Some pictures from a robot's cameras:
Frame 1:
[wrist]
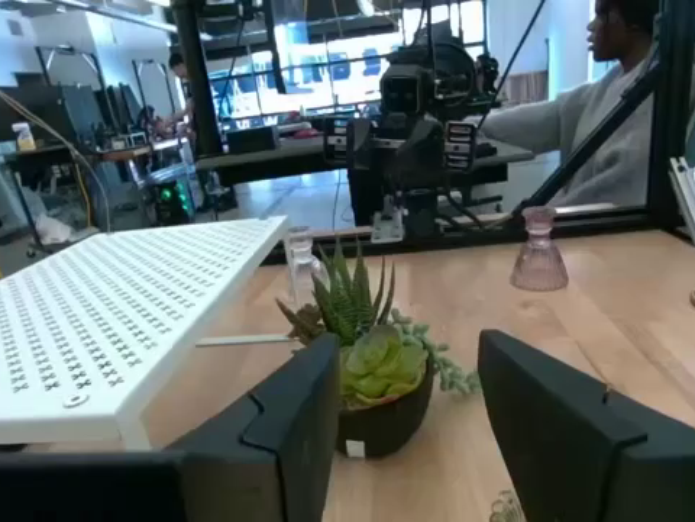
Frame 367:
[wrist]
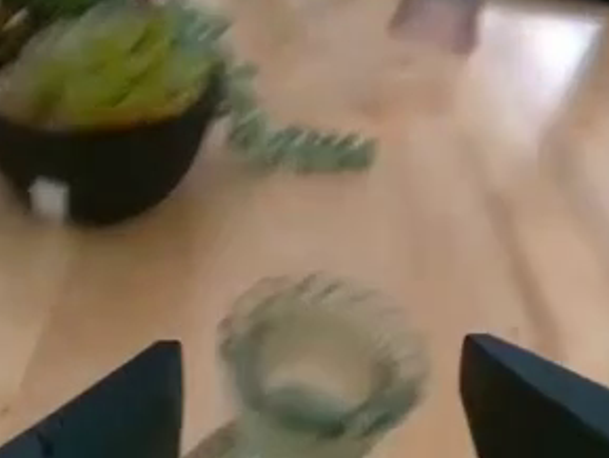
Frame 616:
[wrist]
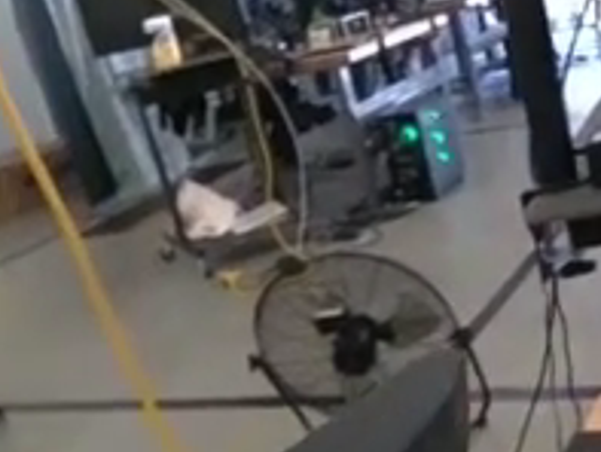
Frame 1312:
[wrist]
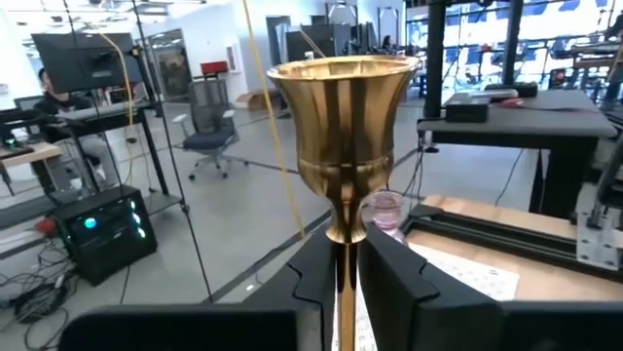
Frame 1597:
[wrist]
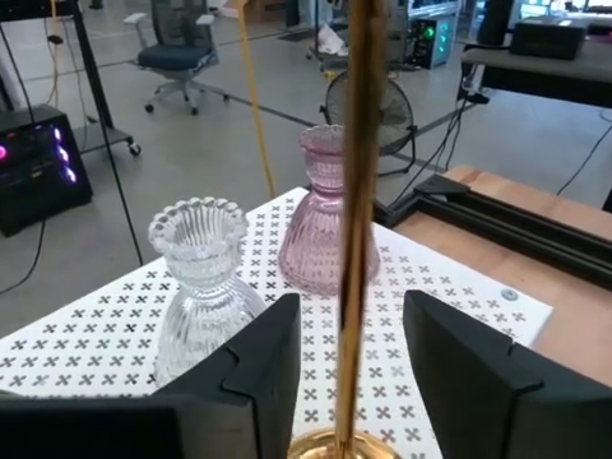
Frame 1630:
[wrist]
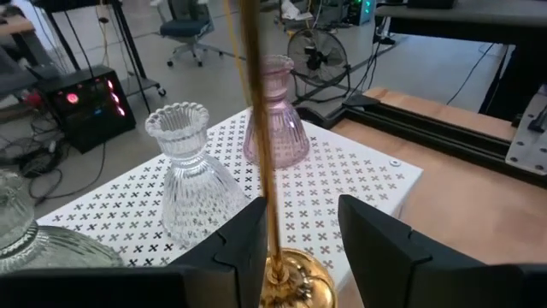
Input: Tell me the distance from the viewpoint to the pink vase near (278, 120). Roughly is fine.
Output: 0.26 meters
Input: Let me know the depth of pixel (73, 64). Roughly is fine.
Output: 2.12 meters
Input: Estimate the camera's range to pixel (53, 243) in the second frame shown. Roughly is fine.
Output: 0.27 meters
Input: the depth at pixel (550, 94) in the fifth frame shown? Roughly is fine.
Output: 0.74 meters
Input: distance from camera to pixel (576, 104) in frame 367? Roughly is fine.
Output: 0.47 meters
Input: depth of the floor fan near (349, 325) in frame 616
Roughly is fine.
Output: 2.65 meters
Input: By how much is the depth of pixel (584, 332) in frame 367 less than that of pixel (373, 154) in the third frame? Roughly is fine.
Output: 4.71 meters
